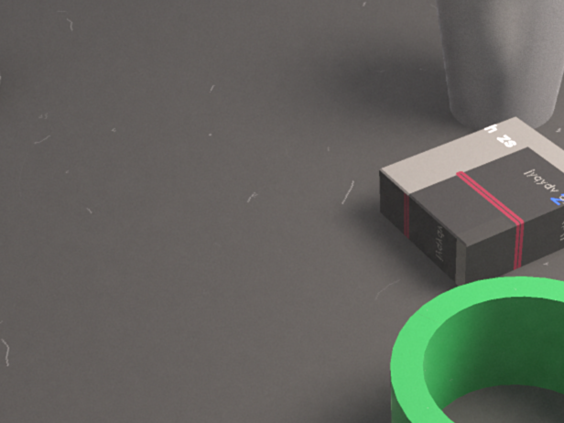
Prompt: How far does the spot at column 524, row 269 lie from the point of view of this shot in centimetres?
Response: around 50.2 cm

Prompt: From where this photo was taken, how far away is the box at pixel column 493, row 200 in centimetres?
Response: around 49.9 cm

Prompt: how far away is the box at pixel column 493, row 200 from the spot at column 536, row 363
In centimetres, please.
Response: around 9.0 cm

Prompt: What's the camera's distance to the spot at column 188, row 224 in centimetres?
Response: around 54.7 cm

